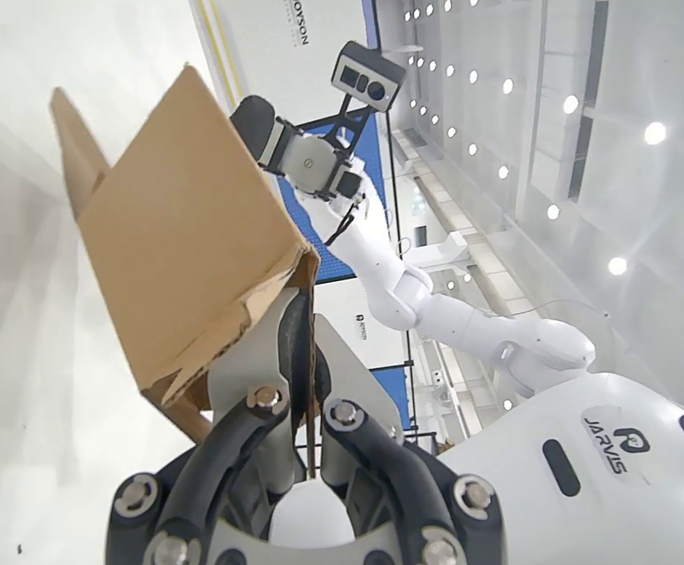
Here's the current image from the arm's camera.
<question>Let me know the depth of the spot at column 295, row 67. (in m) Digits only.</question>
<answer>2.722</answer>
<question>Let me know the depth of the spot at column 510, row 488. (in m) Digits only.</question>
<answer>0.425</answer>
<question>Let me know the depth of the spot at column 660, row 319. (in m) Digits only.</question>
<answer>3.543</answer>
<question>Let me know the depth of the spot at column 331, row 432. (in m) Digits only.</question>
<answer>0.083</answer>
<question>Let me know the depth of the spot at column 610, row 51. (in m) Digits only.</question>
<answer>3.617</answer>
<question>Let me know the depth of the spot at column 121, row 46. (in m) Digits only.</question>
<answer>0.333</answer>
